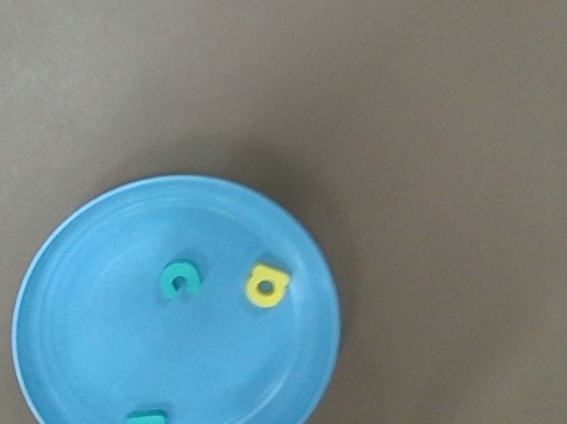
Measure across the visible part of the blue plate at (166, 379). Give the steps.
Physical size ~ 19.8 cm
Edge pixels: (13, 331), (338, 331)
Size in pixels = 338 - 13 = 325 px
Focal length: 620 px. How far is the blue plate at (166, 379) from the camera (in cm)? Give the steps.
Depth = focal length * physical size / size in pixels = 620 * 19.8 / 325 = 37.8 cm
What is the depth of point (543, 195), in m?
0.413
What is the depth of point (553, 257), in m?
0.421
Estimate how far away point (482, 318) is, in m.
0.423
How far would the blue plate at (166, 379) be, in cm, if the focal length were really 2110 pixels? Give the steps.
Depth = focal length * physical size / size in pixels = 2110 * 19.8 / 325 = 128.5 cm
